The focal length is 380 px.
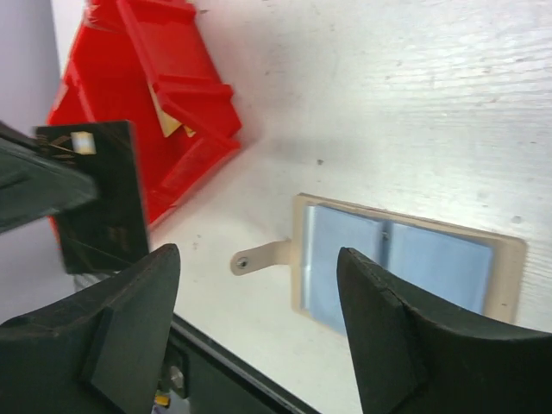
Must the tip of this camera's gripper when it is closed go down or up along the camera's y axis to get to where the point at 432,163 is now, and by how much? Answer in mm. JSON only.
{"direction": "up", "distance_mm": 44}

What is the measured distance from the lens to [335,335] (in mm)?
305

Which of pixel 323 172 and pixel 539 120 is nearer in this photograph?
pixel 539 120

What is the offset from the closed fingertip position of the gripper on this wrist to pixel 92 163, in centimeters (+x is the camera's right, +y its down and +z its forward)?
(-9.0, -4.1, 4.7)

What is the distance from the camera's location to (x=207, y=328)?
1.433 ft

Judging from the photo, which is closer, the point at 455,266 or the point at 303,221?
the point at 455,266

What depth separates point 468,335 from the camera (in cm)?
5.8

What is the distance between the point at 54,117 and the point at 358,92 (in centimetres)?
37.2

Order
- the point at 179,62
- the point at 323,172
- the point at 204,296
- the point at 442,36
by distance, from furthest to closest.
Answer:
the point at 204,296
the point at 179,62
the point at 323,172
the point at 442,36

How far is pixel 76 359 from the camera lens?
66 millimetres

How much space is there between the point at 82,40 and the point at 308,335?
0.345m

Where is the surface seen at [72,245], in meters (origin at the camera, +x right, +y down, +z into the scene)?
(-0.116, 0.022, 0.208)

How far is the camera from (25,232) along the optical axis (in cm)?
65.6

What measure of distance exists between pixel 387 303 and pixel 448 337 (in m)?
0.029

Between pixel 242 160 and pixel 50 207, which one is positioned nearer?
pixel 50 207

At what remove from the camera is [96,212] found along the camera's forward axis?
203 mm

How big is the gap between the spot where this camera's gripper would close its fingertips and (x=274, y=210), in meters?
0.178

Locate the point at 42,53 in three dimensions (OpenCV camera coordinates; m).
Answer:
(-0.401, -0.263, 0.624)

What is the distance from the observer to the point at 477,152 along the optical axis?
210mm

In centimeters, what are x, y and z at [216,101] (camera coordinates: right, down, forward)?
(-5.1, -9.0, 31.7)

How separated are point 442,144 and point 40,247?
0.714 meters

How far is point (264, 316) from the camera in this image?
14.27 inches

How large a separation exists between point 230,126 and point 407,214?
0.537 ft

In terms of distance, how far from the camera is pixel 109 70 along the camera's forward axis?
386 millimetres

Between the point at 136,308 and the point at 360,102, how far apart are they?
205 mm

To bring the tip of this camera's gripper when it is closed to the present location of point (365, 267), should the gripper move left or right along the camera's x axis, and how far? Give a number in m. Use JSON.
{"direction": "right", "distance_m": 0.035}

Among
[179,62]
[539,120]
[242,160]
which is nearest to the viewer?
[539,120]
